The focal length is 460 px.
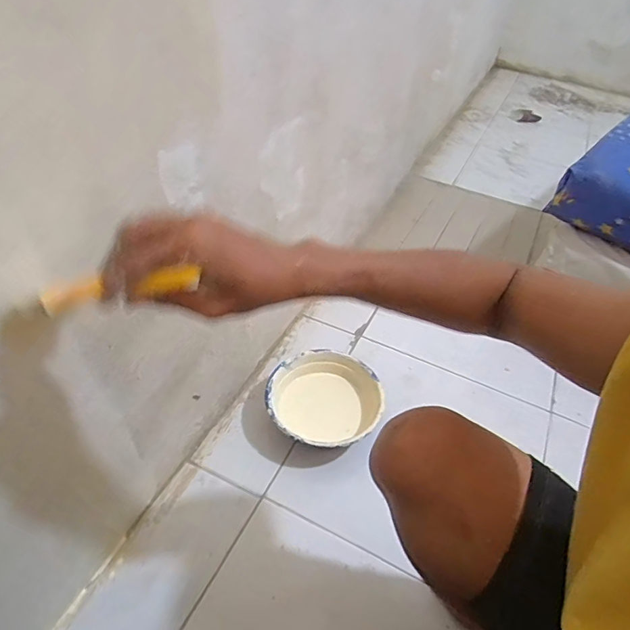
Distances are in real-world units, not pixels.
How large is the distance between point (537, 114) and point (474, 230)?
1006 mm

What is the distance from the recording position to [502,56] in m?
2.366

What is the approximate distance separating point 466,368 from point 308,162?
1.658 feet

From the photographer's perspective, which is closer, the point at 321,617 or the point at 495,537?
the point at 495,537

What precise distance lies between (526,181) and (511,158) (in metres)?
0.157

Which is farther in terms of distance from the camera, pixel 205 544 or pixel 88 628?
pixel 205 544

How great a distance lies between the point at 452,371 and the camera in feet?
3.035

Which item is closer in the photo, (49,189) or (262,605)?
(49,189)

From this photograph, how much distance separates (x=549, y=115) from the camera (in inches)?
81.15

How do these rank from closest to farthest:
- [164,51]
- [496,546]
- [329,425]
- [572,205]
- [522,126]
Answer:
1. [496,546]
2. [164,51]
3. [329,425]
4. [572,205]
5. [522,126]

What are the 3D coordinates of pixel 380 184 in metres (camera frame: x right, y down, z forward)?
(0.192, -0.381, 1.334)

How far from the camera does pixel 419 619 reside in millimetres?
617

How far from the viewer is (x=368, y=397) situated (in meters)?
0.835

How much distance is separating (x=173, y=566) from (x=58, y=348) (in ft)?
1.256

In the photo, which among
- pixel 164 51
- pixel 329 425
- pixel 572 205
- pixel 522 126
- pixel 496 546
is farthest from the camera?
pixel 522 126

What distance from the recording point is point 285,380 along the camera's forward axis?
2.707ft

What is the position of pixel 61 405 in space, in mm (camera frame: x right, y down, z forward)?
(-255, 90, 473)

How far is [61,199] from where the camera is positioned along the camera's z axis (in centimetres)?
39.3

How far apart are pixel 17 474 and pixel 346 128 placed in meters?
0.760

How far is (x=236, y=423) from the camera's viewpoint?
0.828 metres

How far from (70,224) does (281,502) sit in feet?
1.696

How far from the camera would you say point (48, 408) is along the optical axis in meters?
0.462

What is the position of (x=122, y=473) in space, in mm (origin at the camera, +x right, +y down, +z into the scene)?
(-255, 210, 622)
